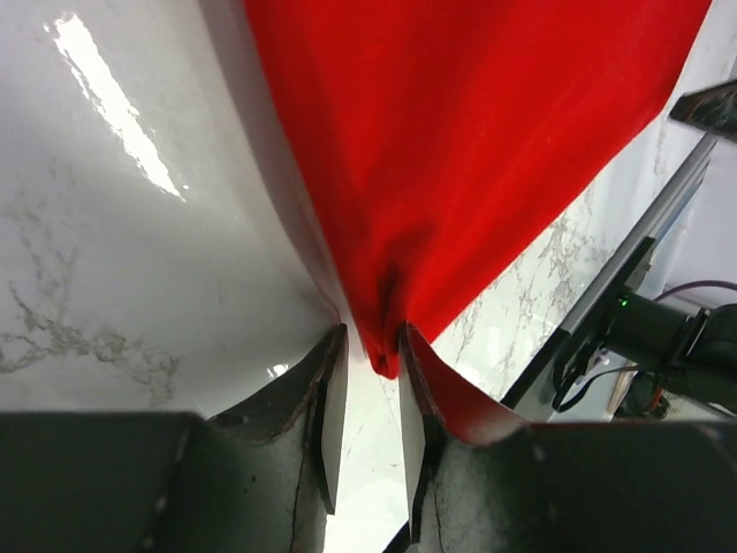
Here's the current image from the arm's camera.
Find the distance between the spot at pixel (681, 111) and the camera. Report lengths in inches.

9.9

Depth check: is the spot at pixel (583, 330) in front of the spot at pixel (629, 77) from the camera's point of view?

no

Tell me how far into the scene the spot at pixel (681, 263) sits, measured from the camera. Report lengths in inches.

27.4

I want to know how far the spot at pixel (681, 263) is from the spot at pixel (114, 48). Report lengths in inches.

31.9

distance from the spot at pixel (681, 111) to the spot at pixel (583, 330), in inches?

8.2

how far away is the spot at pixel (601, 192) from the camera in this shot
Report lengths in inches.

12.0

